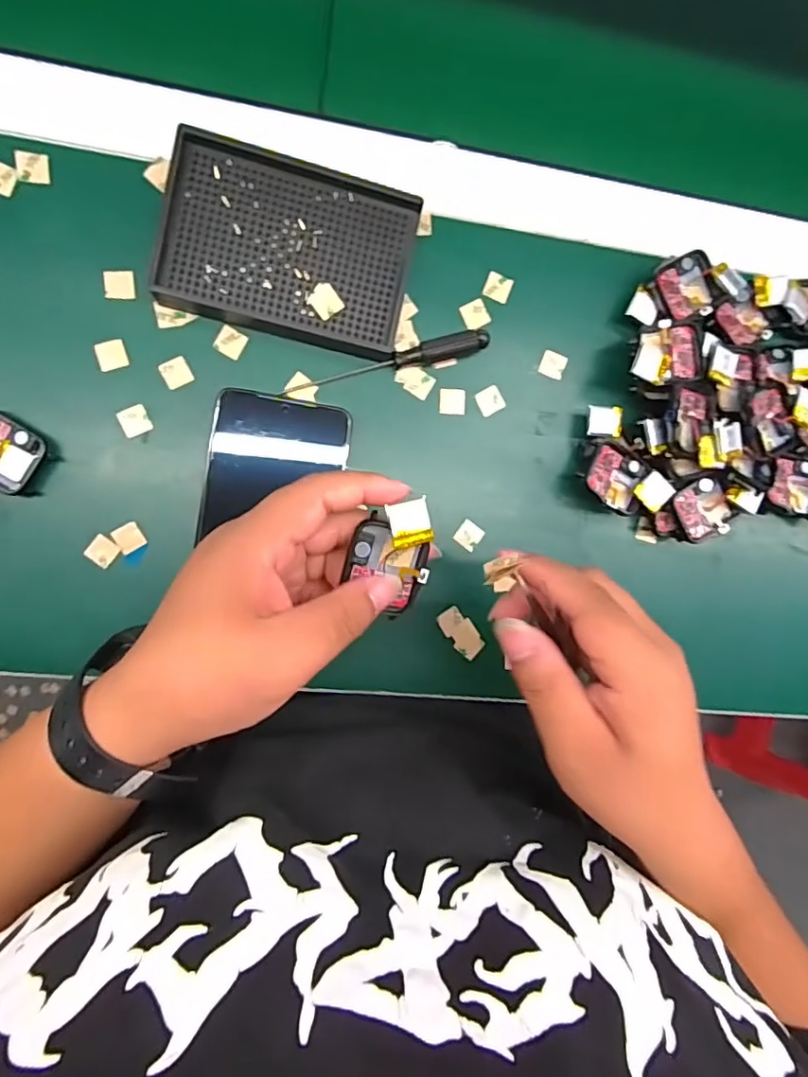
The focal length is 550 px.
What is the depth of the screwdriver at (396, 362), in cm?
33.1
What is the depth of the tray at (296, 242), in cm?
31.7
